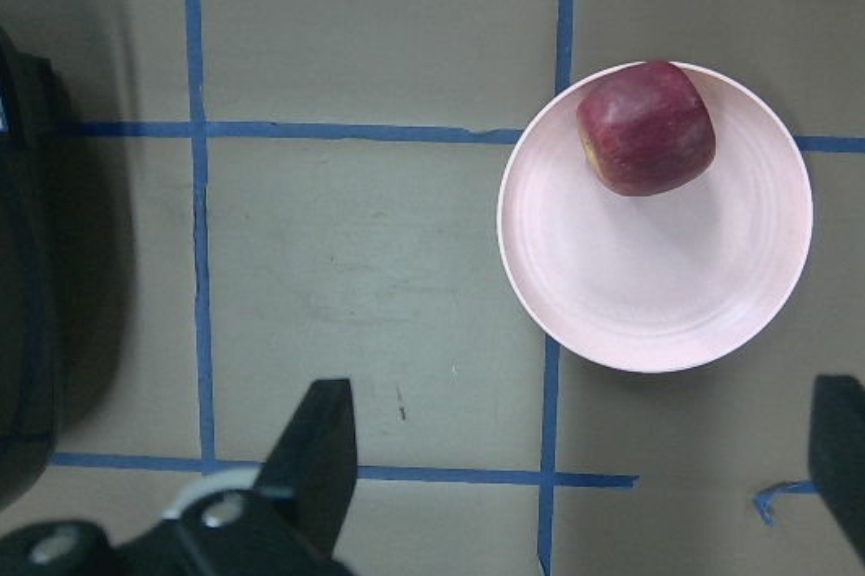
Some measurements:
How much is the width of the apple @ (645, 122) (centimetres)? 7.3cm
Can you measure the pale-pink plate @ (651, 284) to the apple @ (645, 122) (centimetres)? 13.2cm
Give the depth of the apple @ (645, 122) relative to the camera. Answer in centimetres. 41.7cm
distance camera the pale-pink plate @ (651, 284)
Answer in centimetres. 50.4cm
